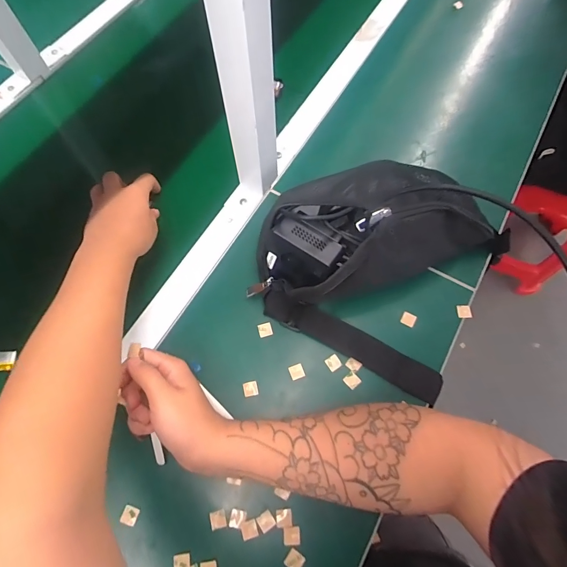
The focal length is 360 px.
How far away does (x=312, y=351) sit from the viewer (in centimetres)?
42.4

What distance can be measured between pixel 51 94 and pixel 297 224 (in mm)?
525

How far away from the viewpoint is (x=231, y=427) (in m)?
0.333

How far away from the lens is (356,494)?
1.049 ft

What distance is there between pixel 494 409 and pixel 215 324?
1006mm

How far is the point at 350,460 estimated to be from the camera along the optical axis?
31.9cm

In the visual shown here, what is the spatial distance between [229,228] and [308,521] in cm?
34.7

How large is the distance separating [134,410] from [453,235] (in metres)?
0.407

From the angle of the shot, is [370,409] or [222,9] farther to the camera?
[370,409]

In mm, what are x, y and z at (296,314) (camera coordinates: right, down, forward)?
(15, 38, 435)

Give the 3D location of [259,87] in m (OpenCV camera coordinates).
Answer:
(-0.023, -0.190, 0.351)

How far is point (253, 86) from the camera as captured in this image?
0.343m

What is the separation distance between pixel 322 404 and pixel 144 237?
0.900 feet

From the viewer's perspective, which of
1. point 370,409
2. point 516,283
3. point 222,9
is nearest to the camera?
point 222,9

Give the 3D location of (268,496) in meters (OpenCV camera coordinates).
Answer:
(-0.016, 0.217, 0.369)

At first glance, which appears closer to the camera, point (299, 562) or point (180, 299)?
point (299, 562)

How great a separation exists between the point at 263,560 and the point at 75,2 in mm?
986

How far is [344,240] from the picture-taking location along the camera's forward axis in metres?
0.404

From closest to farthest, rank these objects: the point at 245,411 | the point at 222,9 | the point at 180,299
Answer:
the point at 222,9
the point at 245,411
the point at 180,299

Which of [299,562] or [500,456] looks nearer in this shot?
[500,456]

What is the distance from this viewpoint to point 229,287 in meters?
0.454

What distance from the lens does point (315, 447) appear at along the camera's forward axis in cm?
32.6

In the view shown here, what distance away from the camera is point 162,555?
0.351m
